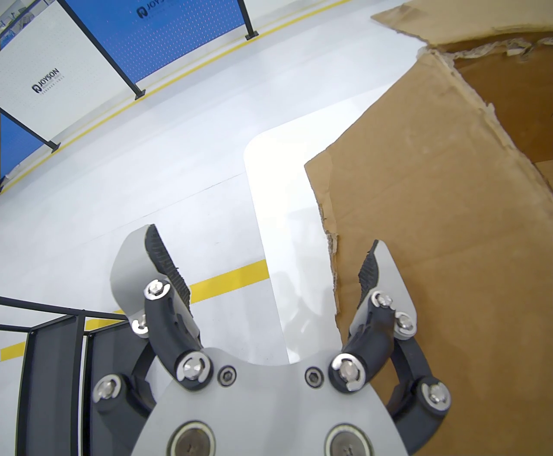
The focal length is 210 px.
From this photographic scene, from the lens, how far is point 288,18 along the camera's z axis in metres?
2.05

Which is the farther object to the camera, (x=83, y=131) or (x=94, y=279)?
(x=83, y=131)

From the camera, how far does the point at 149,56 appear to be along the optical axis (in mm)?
2064

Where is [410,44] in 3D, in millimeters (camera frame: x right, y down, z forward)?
(1015, -1356, 1359)

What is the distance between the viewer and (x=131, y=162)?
170.7cm

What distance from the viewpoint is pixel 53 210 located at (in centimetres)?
176.9

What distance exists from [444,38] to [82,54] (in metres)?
3.15

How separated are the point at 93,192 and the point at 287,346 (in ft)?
7.04

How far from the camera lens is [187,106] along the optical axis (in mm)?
1833

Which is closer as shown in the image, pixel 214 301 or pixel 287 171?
pixel 287 171

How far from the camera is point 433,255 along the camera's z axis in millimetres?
114

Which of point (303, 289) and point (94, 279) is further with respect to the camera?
point (94, 279)

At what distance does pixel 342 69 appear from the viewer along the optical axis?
1.43 meters

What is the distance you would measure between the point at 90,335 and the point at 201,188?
3.244 ft

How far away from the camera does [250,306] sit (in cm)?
97.2

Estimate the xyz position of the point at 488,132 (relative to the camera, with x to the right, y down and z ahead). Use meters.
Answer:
(0.111, -0.051, 0.095)

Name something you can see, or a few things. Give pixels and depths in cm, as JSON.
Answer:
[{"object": "black rack", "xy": [52, 371], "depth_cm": 63.1}]

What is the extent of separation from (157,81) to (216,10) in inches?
38.08
